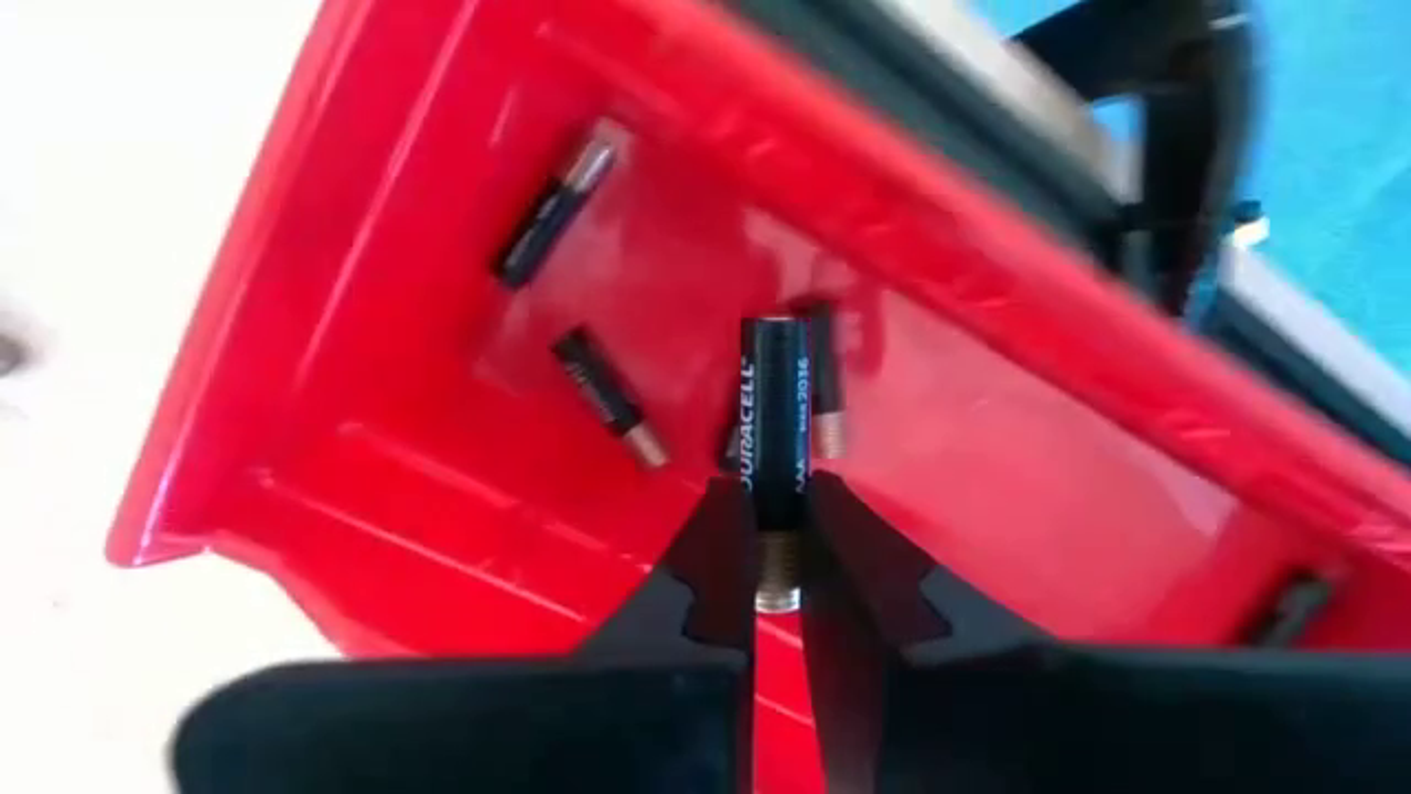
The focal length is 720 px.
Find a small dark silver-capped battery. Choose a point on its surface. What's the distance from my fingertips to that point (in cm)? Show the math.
Where the fingertips would meet: pixel (773, 520), depth: about 10.9 cm
Small dark silver-capped battery: pixel (580, 356), depth: about 19.5 cm
Forward = object depth - fingertip depth = 19.5 - 10.9 = 8.6 cm
Right of the fingertips: about -4.4 cm
Down from the fingertips: about -3.0 cm
Distance = sqrt(forward^2 + right^2 + down^2) = sqrt(8.6^2 + (-4.4)^2 + (-3.0)^2) = 10.1 cm
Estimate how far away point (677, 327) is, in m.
0.197
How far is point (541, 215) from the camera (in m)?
0.177
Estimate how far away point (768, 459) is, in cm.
9.7
